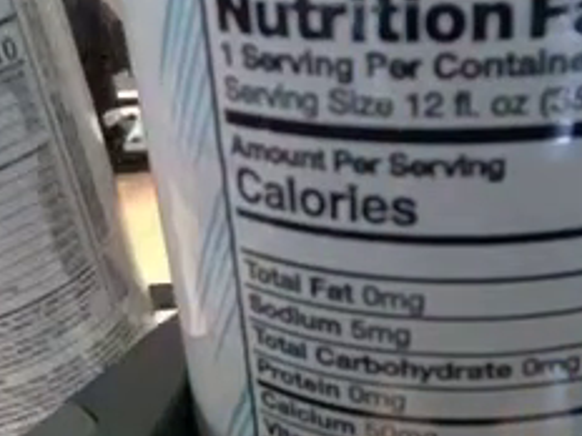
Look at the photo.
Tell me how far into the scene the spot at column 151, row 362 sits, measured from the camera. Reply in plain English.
Its depth is about 8.7cm.

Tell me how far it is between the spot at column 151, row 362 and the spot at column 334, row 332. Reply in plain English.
~2.9cm

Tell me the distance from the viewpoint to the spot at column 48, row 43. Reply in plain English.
14.1cm or so.

